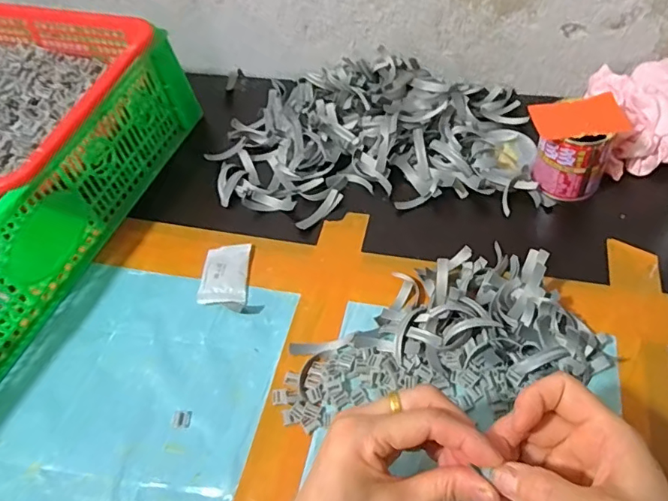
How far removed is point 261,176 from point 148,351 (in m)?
0.211

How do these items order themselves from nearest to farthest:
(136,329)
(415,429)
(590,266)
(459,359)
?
(415,429) < (459,359) < (136,329) < (590,266)

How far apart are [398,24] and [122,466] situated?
497 millimetres

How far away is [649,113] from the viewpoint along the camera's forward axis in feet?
1.479

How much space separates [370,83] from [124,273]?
0.314m

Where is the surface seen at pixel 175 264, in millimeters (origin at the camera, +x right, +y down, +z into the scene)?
(-142, 15, 495)

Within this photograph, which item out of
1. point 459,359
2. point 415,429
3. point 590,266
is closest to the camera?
point 415,429

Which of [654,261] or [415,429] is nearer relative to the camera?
[415,429]

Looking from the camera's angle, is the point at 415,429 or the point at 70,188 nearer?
the point at 415,429

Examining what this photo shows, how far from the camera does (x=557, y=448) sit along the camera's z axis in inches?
10.49

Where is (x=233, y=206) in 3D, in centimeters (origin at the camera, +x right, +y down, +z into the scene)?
(-9.7, -4.2, 53.4)

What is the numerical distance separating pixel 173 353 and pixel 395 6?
41.6cm

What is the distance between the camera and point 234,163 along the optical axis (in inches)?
22.25

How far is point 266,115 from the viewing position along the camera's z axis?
1.947ft

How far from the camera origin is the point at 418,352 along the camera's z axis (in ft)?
1.247

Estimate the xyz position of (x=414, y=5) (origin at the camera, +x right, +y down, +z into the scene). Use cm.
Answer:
(8.9, -25.7, 55.0)

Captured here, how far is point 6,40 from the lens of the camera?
617 mm

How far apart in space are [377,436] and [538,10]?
470mm

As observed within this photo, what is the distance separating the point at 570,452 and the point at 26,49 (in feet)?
2.122

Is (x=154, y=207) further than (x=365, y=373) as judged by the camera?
Yes

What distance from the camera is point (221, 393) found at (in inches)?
15.68

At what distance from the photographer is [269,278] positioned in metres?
0.464

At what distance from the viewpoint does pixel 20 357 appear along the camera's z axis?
45.0 cm
